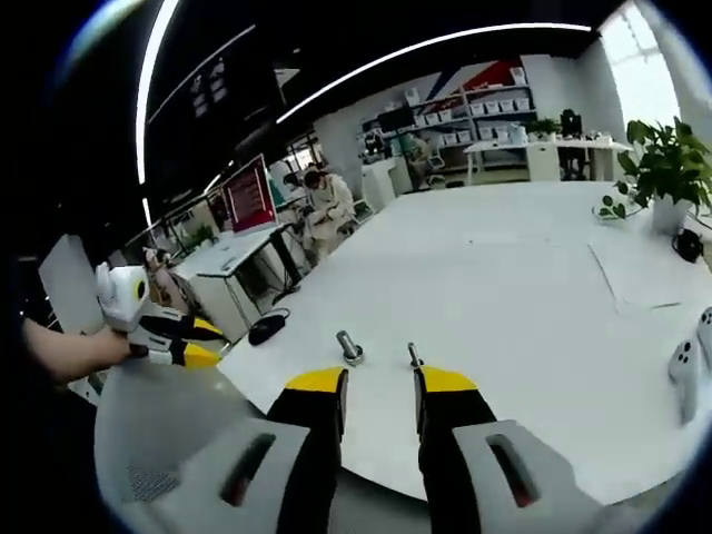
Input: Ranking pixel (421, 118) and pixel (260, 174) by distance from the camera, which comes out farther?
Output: Pixel (421, 118), I'd say.
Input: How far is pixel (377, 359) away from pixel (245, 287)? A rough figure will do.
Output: Close to 236cm.
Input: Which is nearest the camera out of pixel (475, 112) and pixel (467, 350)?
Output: That would be pixel (467, 350).
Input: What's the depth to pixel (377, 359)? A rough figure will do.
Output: Around 38cm.
